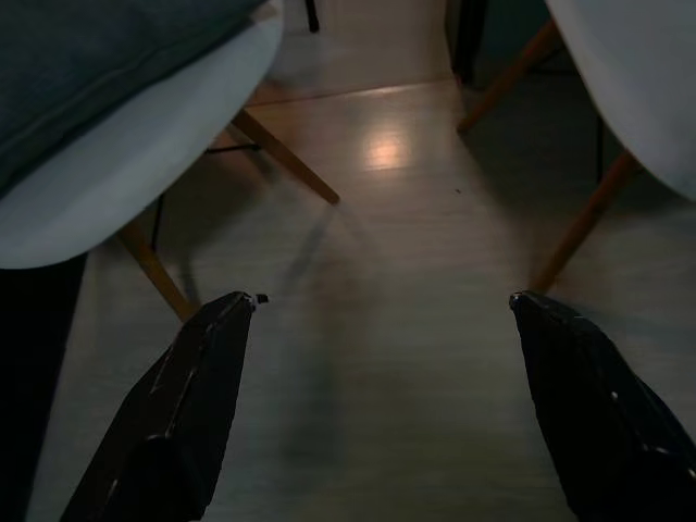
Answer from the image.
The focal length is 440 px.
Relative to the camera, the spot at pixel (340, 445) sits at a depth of 79 cm.
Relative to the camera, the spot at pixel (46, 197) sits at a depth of 44 cm.
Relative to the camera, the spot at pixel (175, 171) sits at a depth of 44 cm.
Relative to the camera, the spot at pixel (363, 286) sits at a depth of 83 cm.
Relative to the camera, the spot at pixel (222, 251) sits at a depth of 88 cm.
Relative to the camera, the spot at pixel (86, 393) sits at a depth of 83 cm.
